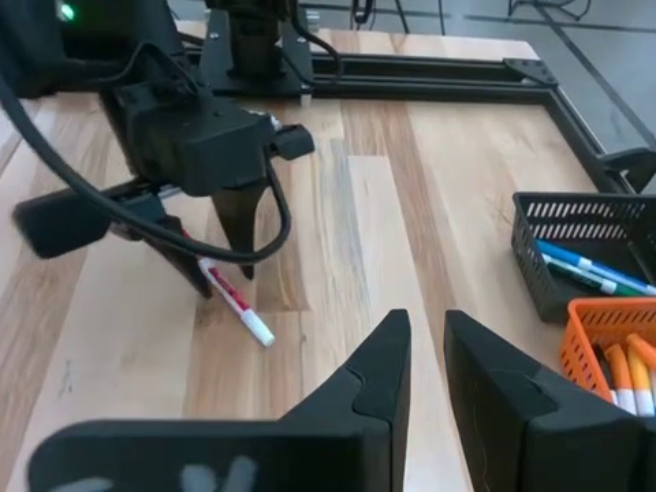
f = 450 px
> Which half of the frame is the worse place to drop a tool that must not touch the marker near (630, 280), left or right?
right
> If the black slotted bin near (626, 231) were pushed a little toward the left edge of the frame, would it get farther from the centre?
no
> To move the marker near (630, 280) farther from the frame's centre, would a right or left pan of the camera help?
left
